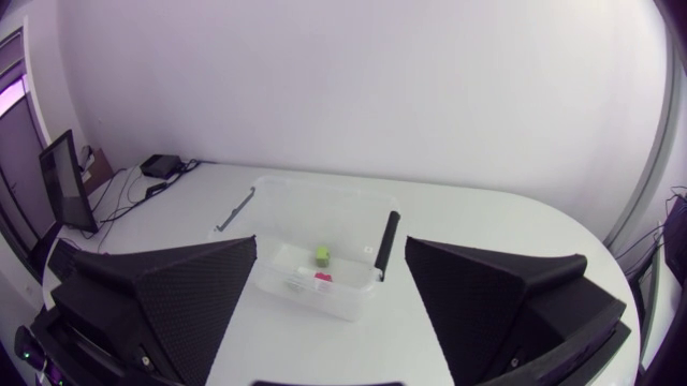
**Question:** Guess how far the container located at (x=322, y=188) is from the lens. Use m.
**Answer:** 0.438 m

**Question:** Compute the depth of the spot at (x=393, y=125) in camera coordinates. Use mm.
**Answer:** 614 mm

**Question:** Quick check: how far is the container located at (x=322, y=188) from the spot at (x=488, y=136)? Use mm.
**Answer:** 454 mm

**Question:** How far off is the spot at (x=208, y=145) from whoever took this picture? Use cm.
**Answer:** 87.6 cm

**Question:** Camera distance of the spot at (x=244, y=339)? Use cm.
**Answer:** 36.8 cm

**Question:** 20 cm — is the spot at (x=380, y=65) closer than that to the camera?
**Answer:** No

